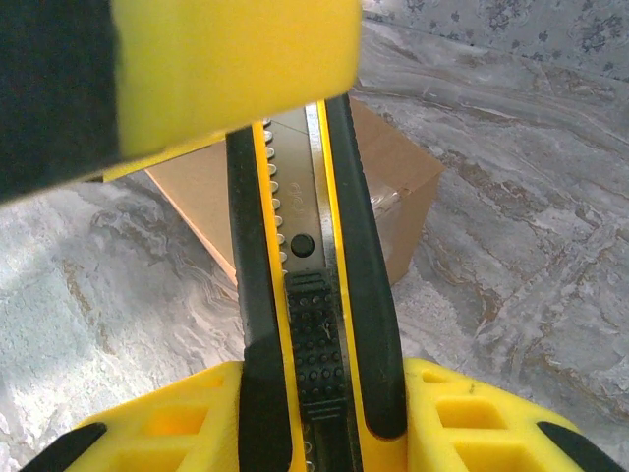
Q: What is the true 3D distance from the surface at (583,118) to the surface at (547,157), in centimeters?
A: 7.9 centimetres.
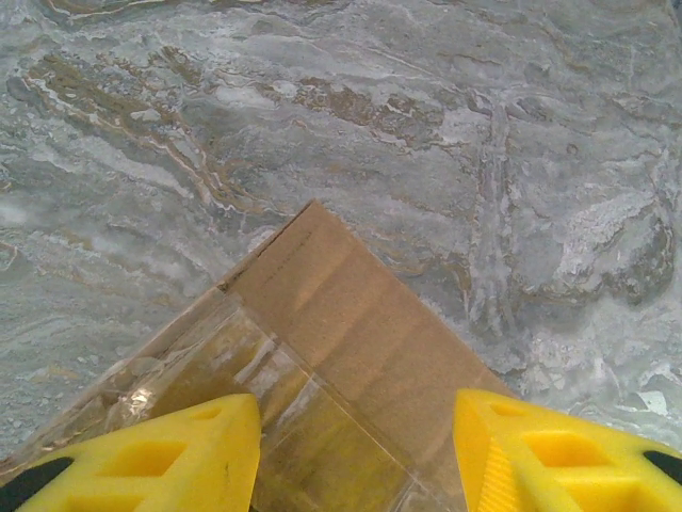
Q: What is the true 3D distance from the surface at (135,78) to the surface at (558,139), in centimeters?
A: 34.7 centimetres.
